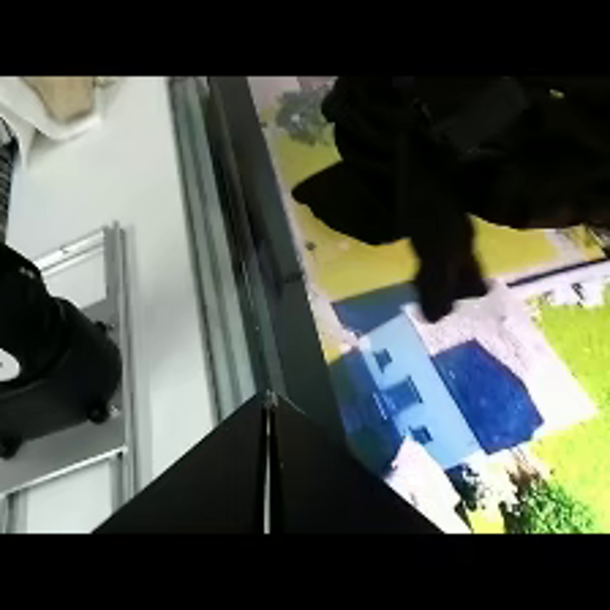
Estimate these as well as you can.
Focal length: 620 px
(1) Tell me how far into the scene pixel [483, 287] sits, measured from the camera.
Solution: 541 millimetres
(2) Tell me how far into the scene pixel [55, 270] sits, measured from the camera.
Solution: 830 millimetres
(3) Tell me how far into the scene pixel [505, 415] sits, measured from the camera.
Solution: 467 millimetres
(4) Tell me how far into the scene pixel [513, 202] sits, measured from the camera.
Solution: 553 millimetres
